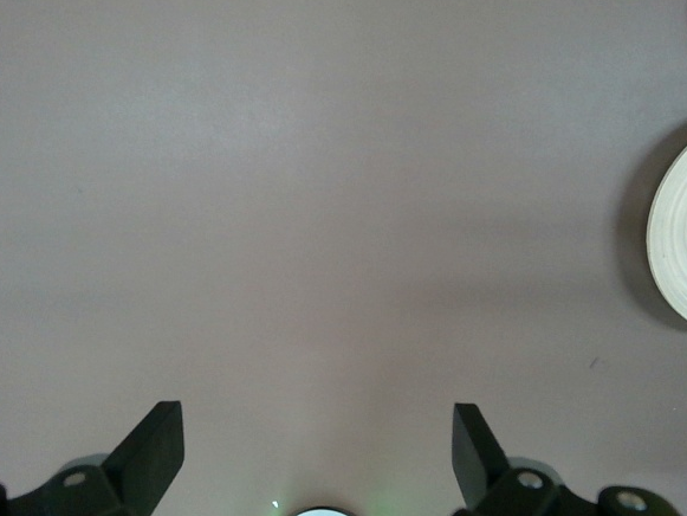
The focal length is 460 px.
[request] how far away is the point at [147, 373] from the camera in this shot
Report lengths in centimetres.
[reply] 67.3
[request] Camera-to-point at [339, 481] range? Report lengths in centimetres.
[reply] 69.5
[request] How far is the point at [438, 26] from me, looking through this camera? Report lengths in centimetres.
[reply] 55.9
